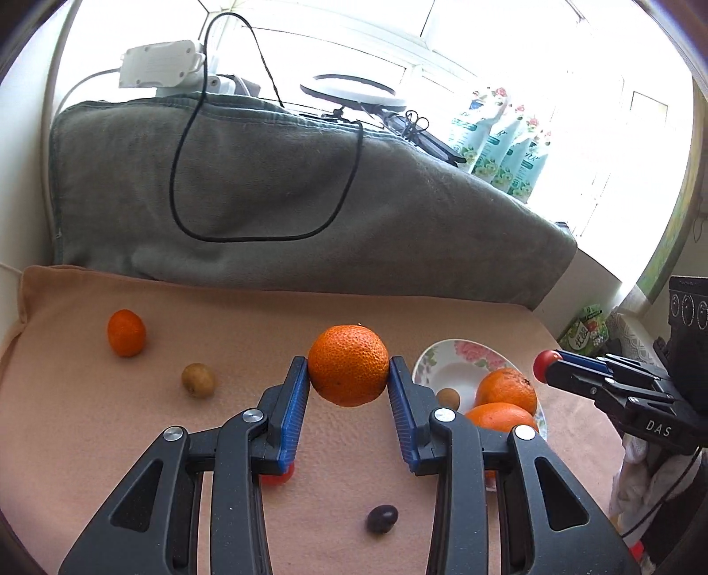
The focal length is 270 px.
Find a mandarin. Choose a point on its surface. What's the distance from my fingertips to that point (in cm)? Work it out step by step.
Where the fingertips would meet: pixel (348, 365), depth ≈ 13.1 cm
Mandarin: pixel (348, 366), depth ≈ 10.6 cm
Ahead = object depth − fingertip depth = 10.6 − 13.1 = -2.5 cm
Right of the fingertips ≈ 0.0 cm
Down from the fingertips ≈ -0.6 cm
Total distance = √(ahead² + right² + down²) = √((-2.5)² + 0.0² + (-0.6)²) = 2.6 cm
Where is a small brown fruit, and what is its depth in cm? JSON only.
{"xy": [198, 380], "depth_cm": 17.5}
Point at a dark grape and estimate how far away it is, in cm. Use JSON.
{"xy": [381, 518], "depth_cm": 13.7}
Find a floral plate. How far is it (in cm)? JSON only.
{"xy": [455, 354], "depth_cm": 28.7}
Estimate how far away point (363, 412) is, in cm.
22.4
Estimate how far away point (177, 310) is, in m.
0.238
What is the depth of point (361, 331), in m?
0.119
